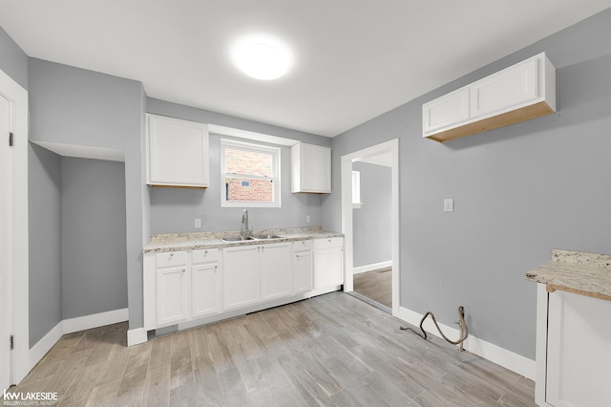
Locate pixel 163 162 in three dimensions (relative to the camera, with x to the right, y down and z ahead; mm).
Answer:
(-1589, -455, 2541)

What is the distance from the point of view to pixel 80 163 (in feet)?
8.14

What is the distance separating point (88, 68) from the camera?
205 centimetres

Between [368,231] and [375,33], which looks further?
[368,231]

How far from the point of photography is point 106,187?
2.60m

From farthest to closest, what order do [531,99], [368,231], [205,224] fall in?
[368,231]
[205,224]
[531,99]

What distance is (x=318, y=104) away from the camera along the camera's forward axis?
2742mm

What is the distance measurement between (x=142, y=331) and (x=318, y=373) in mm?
1759

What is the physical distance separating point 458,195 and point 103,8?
308cm

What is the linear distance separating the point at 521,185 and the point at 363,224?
295 centimetres

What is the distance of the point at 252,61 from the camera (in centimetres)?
186

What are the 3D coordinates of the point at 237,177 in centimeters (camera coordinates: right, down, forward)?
(-103, -40, 341)

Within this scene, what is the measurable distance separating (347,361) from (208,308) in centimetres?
156

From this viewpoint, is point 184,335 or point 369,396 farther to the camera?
point 184,335

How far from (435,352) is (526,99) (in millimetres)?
2146

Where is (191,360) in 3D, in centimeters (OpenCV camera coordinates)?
(-99, 136, 197)

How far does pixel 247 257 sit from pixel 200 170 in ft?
3.95

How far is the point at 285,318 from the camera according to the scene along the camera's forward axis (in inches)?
108

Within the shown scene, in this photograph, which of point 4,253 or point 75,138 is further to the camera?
point 75,138

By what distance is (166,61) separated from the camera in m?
1.94

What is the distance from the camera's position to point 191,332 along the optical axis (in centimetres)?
244

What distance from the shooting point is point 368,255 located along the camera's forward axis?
4727 millimetres

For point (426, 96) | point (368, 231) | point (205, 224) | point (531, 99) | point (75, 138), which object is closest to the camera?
point (531, 99)
